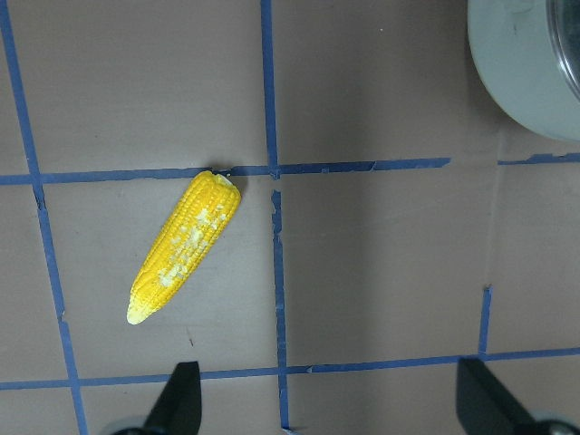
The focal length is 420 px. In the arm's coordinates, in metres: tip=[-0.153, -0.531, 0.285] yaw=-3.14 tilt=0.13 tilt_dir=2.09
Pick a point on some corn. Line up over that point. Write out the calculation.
Corn: at (208, 204)
Where the gripper would land: (288, 212)
Offset right in the picture ≈ -0.076 m
Offset up in the picture ≈ 0.020 m
Picture right, in the arm's axes = (cos(yaw), sin(yaw)) = (cos(-3.14), sin(-3.14)) = (-1.000, -0.002)
Picture up, in the arm's axes = (-sin(yaw), cos(yaw)) = (0.002, -1.000)
Move = offset right × picture right + offset up × picture up = -0.076 × (-1.000, -0.002) + 0.020 × (0.002, -1.000) = (0.076, -0.020) m
New position = tip + move = (-0.153, -0.531) + (0.076, -0.020) = (-0.077, -0.551) m
Distance to move = √(0.076² + (-0.020)²) = 0.079 m
Lined up to begin with (within 0.02 m)? 0.079 ≥ 0.02, so no
